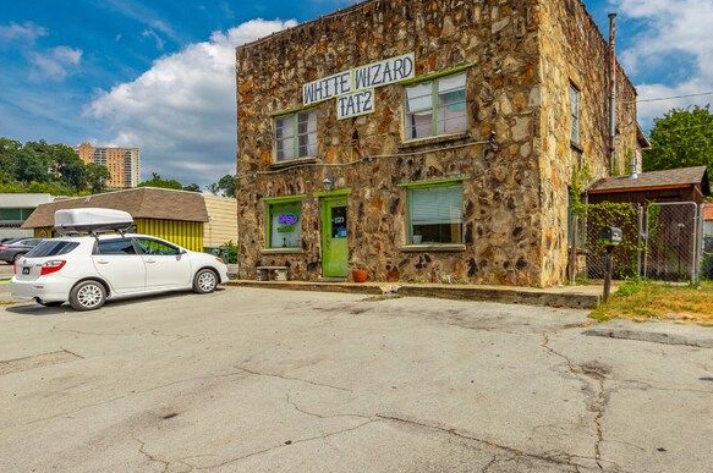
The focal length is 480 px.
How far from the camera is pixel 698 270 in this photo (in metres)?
10.1

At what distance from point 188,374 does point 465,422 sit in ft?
10.7

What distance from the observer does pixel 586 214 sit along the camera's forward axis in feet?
38.6

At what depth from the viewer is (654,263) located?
11.5m

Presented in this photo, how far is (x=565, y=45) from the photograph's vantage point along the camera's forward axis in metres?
11.3

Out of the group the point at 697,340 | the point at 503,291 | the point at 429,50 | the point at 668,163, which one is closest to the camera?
the point at 697,340

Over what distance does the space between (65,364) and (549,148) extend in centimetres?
934

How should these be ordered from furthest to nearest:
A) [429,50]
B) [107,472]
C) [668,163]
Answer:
[668,163]
[429,50]
[107,472]

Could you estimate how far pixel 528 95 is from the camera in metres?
9.86

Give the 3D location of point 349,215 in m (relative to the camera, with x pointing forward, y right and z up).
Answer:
(13.20, -0.14, 0.59)

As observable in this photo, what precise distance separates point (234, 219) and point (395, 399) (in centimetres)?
3246

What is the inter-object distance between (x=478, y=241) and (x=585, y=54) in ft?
22.4

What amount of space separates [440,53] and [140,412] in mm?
9820

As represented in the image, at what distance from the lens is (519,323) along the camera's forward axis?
7279 mm

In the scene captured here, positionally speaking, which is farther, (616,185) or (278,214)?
(278,214)

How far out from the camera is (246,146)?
53.0ft

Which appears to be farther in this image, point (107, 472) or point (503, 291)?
point (503, 291)

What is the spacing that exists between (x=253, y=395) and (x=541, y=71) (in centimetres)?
863

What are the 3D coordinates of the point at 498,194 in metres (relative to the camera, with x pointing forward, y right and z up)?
(10.35, 3.18, 0.94)

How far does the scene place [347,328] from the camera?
24.9 feet

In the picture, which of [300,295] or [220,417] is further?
[300,295]

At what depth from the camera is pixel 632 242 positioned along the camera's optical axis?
11289 millimetres

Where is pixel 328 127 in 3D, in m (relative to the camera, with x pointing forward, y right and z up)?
(13.68, -0.74, 3.11)
